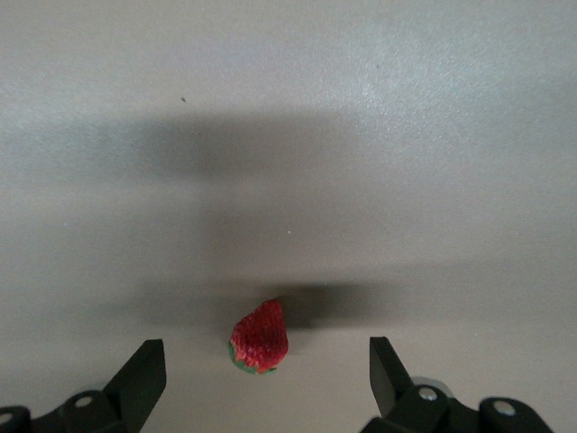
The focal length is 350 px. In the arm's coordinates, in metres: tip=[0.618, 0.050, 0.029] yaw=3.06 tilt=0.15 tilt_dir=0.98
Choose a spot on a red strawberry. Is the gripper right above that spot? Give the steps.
Red strawberry: pixel (259, 343)
Where the gripper would land: (272, 322)
Error right in the image: about -0.006 m
Error up in the image: about -0.007 m
Image right, in the arm's axes = (cos(yaw), sin(yaw)) = (cos(3.06), sin(3.06)) = (-0.997, 0.082)
Image up, in the arm's axes = (-sin(yaw), cos(yaw)) = (-0.082, -0.997)
Move = error right * image right + error up * image up = -0.006 * (-0.997, 0.082) + (-0.007) * (-0.082, -0.997) = (0.007, 0.006) m
Goal = tip + move = (0.618, 0.050) + (0.007, 0.006) = (0.625, 0.056) m
Distance to move = sqrt(0.007^2 + 0.006^2) = 0.009 m
Lined up (within 0.02 m)? 0.009 < 0.02, so yes
